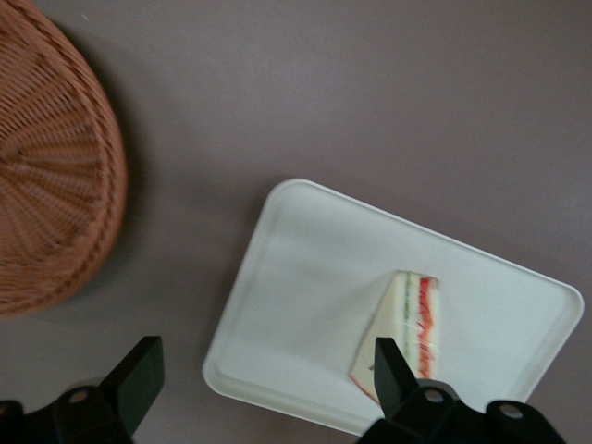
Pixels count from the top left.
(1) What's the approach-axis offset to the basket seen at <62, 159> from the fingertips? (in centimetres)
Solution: About 18.8 cm, forward only.
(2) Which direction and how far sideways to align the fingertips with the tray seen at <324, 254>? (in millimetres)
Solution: It's 41 mm right.
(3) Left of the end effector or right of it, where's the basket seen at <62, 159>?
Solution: My answer: left.
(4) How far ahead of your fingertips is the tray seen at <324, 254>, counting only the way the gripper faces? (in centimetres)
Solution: The tray seen at <324, 254> is 22.0 cm ahead.
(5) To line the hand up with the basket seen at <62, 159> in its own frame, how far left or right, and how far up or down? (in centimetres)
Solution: You'd move 20.7 cm left and 8.6 cm up.
